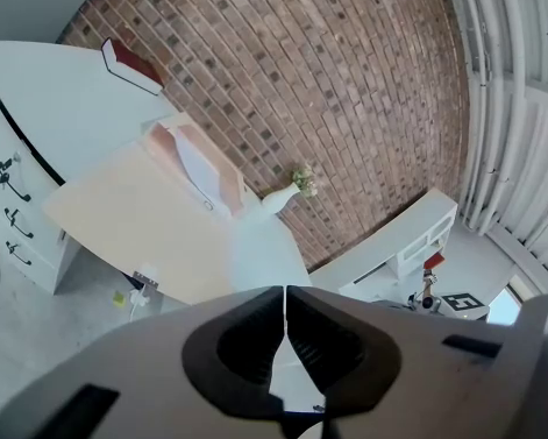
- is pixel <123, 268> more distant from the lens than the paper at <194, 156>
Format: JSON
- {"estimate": false}
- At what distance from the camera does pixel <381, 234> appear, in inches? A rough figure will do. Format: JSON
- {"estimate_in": 57}
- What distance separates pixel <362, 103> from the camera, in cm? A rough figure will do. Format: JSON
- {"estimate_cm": 79}
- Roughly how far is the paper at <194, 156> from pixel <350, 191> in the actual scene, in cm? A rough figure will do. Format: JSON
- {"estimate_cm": 103}
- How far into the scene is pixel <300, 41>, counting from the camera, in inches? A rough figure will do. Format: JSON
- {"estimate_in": 22}
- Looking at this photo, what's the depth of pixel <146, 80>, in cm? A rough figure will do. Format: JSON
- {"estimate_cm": 43}
